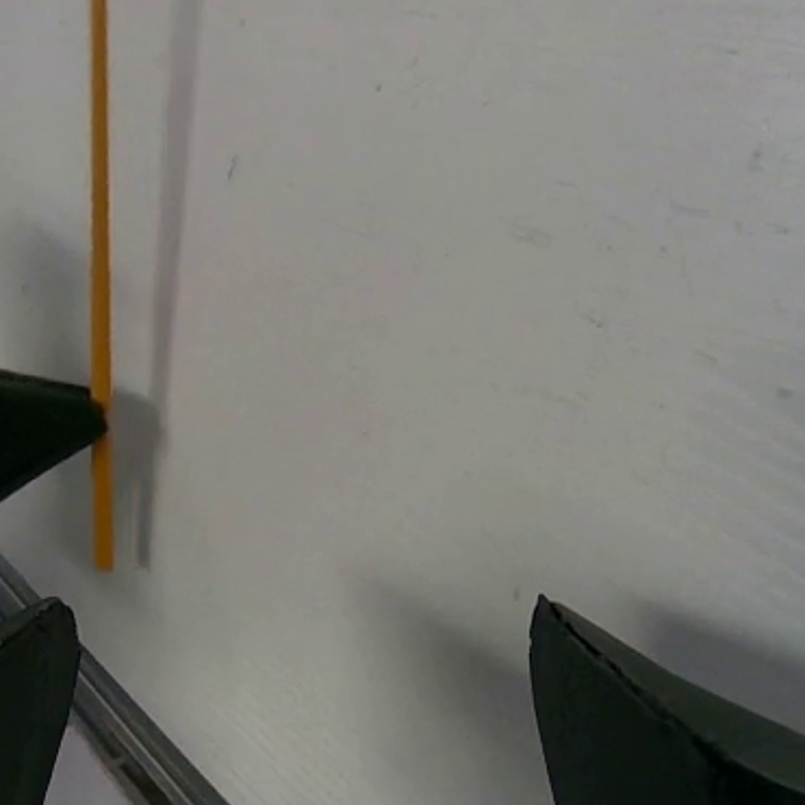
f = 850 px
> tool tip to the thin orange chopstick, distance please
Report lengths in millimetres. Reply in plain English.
Looks like 190 mm.
